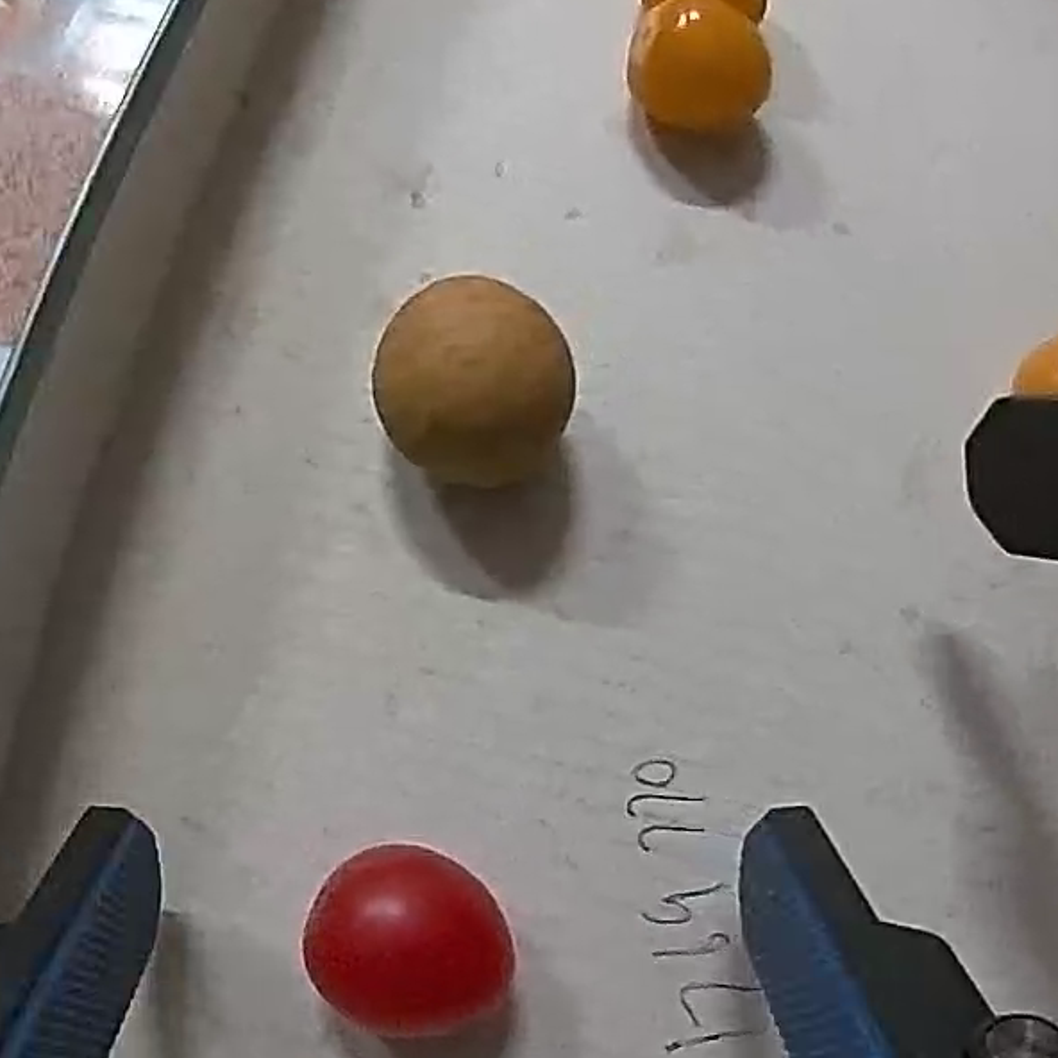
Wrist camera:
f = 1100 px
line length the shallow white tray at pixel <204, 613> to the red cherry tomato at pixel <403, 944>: 5.2cm
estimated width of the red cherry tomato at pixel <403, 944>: 2.4cm
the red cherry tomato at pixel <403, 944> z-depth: 11.4cm
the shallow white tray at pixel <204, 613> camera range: 14.2cm
